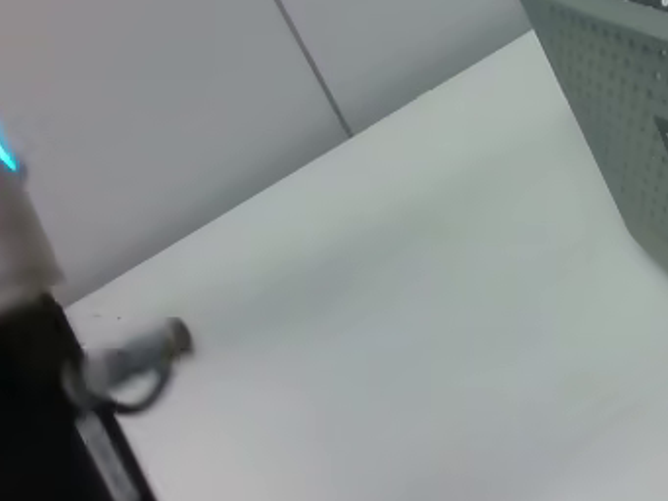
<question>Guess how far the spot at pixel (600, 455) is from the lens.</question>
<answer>17.8 inches</answer>
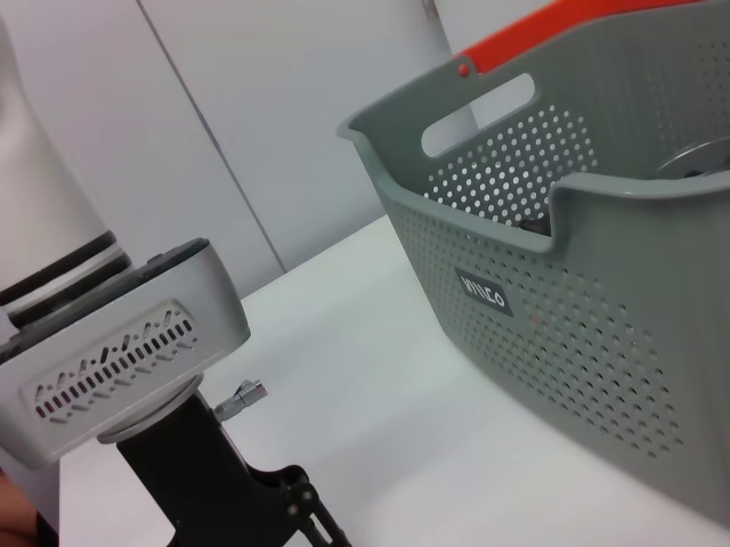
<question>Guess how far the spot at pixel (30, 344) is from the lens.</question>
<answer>10.9 inches</answer>
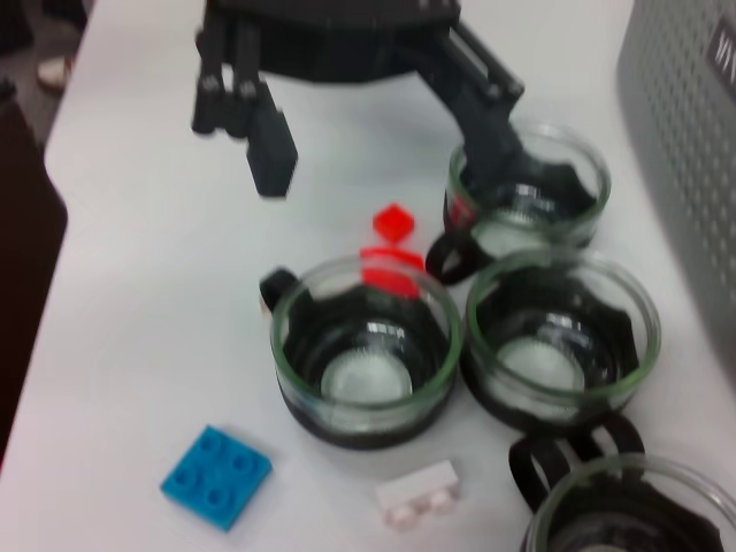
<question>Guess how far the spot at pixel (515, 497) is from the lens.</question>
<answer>11.1 inches</answer>
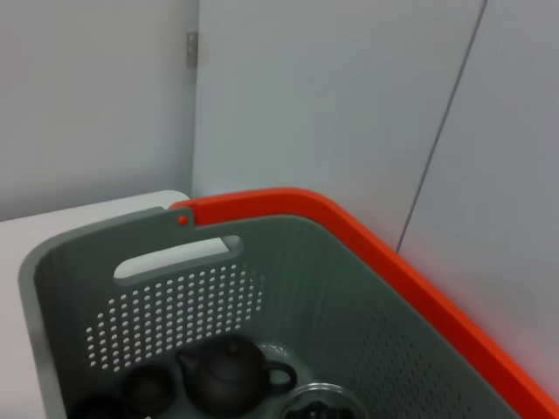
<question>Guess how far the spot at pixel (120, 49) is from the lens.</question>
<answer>25.3 inches</answer>
